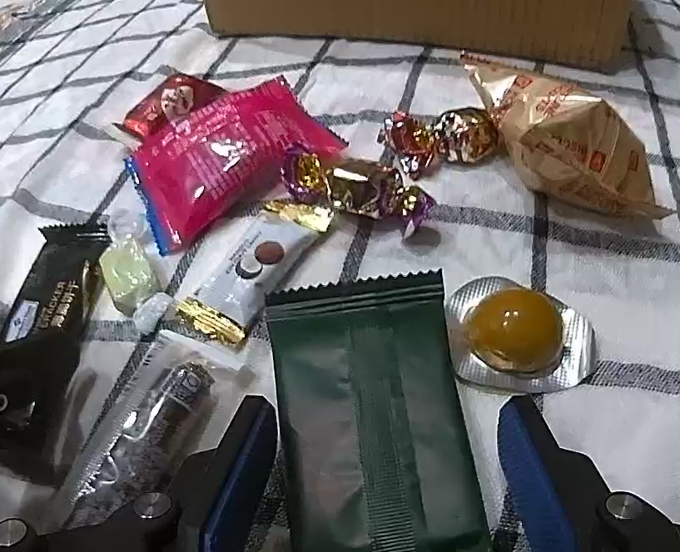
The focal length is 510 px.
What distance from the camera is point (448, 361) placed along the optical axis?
131 millimetres

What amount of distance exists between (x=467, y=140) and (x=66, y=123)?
21.5 centimetres

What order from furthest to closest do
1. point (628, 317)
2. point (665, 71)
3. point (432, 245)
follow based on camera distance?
point (665, 71) > point (432, 245) > point (628, 317)

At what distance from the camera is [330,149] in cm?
18.4

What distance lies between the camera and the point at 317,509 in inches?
4.40

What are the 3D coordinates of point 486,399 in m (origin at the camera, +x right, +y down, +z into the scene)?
(0.040, 0.034, 0.134)

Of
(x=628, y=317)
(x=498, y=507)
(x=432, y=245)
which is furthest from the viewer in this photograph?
(x=432, y=245)

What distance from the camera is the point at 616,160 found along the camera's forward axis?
0.149 meters

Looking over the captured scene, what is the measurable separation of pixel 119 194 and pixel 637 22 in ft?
1.046

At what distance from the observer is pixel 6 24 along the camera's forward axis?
1.321 feet

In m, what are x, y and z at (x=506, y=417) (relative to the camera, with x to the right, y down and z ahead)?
(0.038, 0.033, 0.111)

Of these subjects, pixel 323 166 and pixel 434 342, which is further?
pixel 323 166

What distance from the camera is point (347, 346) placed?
5.24 inches

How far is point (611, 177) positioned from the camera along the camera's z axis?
0.150 metres

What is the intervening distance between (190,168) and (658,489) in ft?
0.604

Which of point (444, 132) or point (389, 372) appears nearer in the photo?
point (389, 372)

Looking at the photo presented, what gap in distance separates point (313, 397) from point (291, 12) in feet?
0.709

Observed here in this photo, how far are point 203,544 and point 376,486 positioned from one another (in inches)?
2.08

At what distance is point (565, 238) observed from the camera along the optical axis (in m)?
0.165

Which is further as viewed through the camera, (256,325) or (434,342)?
(256,325)

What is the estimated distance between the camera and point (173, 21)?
313 millimetres

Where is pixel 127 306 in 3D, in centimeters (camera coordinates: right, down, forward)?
(-7.2, 1.0, 16.3)

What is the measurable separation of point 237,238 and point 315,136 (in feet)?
0.157
